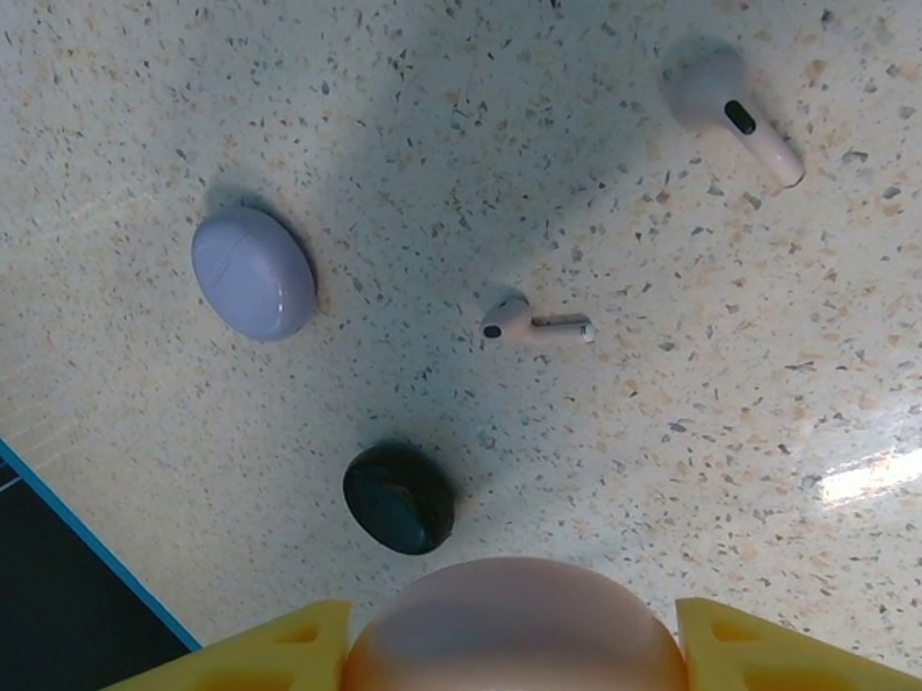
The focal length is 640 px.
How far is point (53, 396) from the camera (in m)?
0.42
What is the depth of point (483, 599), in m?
0.08
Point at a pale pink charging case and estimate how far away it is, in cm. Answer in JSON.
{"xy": [509, 663], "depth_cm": 7.5}
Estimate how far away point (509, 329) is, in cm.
18.3
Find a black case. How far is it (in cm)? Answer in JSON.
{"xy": [397, 499], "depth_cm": 24.6}
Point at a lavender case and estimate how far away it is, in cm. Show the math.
Location: (253, 273)
Opposite edges: (216, 214), (292, 333)
Apparent size = √((292 − 216)² + (333 − 214)²) = 141 px
Physical size ≈ 4.7 cm
Depth = focal length × physical size ÷ apparent size = 640 × 4.7 ÷ 141 = 21.3 cm
